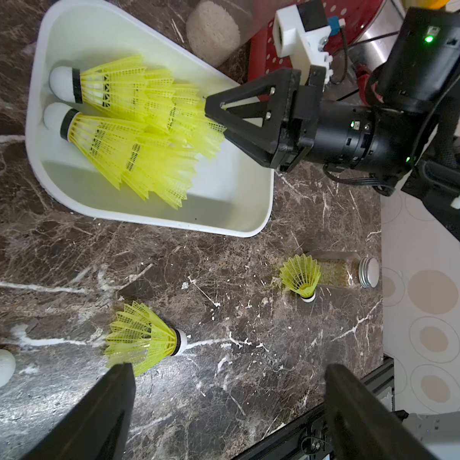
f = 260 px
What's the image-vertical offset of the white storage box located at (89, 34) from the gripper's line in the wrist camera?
up by 13 centimetres
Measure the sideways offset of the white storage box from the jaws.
left by 12 centimetres
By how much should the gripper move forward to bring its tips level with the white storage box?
20 centimetres
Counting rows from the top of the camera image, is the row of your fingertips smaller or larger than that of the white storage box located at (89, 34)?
larger
